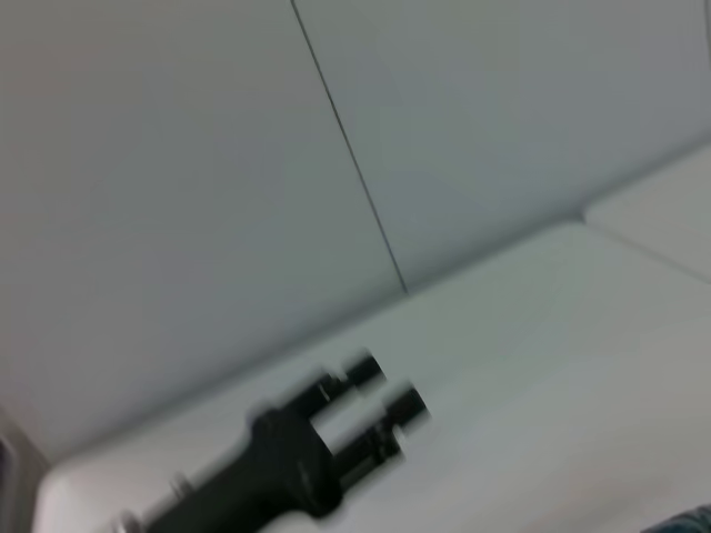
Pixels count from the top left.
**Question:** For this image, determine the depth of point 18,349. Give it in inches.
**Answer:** 23.9in.

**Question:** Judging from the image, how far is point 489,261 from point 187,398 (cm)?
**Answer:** Around 32.5cm.

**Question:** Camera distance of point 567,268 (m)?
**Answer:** Somewhere near 0.615m.

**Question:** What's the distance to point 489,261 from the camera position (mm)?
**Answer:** 669mm.

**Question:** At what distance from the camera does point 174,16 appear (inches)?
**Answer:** I'd estimate 21.0in.

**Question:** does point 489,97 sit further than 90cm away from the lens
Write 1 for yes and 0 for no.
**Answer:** 0

